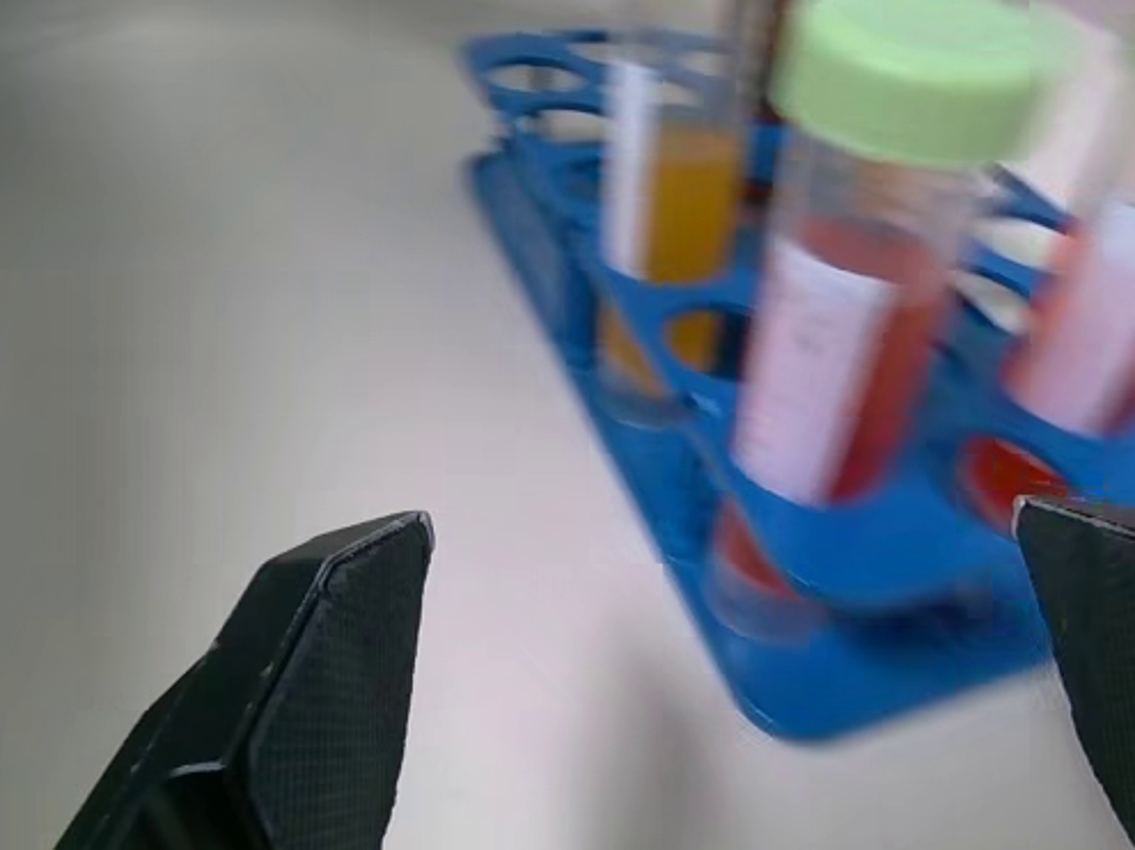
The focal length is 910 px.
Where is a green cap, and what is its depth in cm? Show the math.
Pixel: (920, 74)
Endpoints: (782, 47), (1036, 98)
Apparent size = sqrt((1036 - 782)^2 + (98 - 47)^2) = 259 px
Physical size: about 3.2 cm
Depth = focal length * physical size / apparent size = 910 * 3.2 / 259 = 11.2 cm
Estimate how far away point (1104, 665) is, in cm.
8.4
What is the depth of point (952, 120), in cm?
10.7
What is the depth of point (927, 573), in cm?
15.1
